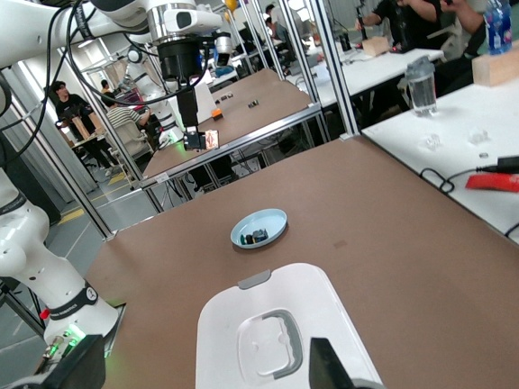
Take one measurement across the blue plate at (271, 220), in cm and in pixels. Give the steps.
Real size ≈ 18.3 cm
Opposite edges: (233, 242), (286, 215)
Size in the image = sqrt((286 - 233)^2 + (242 - 215)^2) = 59 px
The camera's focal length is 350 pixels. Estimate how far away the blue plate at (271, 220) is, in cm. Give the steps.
Depth = focal length * real size / size in the image = 350 * 18.3 / 59 = 108.6 cm
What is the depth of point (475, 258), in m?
0.675
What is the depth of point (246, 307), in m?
0.593
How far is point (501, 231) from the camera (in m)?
0.703
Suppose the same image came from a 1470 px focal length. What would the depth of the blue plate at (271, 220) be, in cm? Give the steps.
Depth = focal length * real size / size in the image = 1470 * 18.3 / 59 = 455.9 cm
